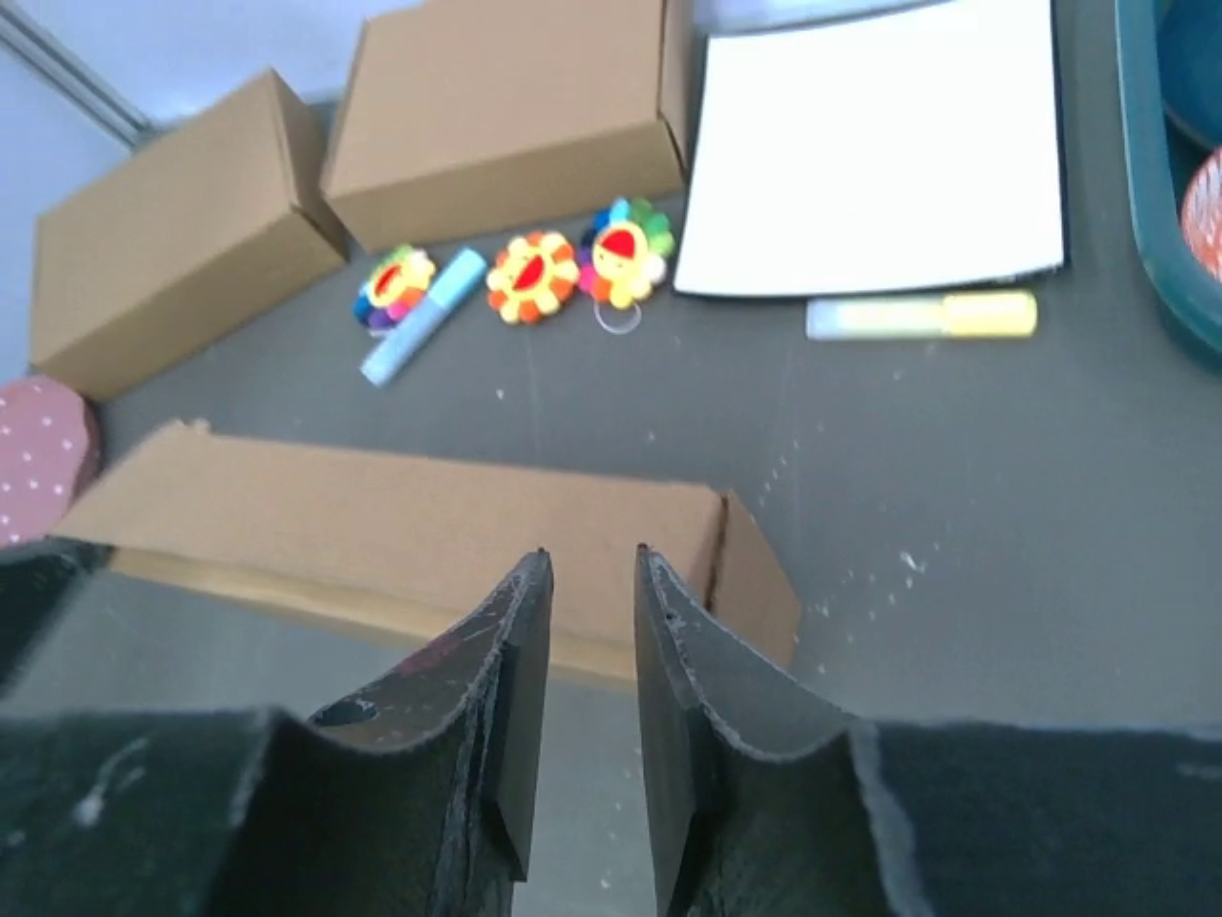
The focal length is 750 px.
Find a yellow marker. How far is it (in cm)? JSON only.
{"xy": [1007, 314], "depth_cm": 38.7}
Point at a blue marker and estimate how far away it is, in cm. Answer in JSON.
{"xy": [464, 272], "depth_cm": 52.7}
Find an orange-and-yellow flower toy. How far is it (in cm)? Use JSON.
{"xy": [531, 277], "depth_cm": 50.1}
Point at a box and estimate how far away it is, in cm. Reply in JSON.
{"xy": [184, 243], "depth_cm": 57.7}
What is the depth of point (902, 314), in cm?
41.0
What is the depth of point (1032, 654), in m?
0.34
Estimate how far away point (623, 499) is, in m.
0.24
